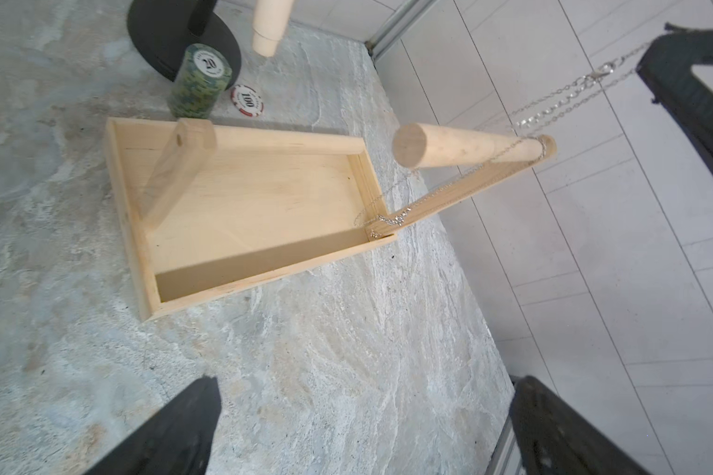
<question>How far away along the pointing direction is the green patterned roll from the gripper fingertips? In m, please.</question>
<answer>About 0.238 m, forward only.</answer>
<question>How far away along the pointing direction is the red-white chip from the gripper fingertips? In m, please.</question>
<answer>About 0.328 m, forward only.</answer>
<question>The gripper should point straight at the green patterned roll. How far must it move in each in-plane direction? In m, please.</question>
<answer>0.141 m to the left and 0.065 m up, then it's aligned.</answer>
<question>Move the end effector until it points at the red-white chip — how far in each direction, sideways and vertical? In m, please.</question>
<answer>You'd go 0.142 m to the left and 0.031 m up.</answer>
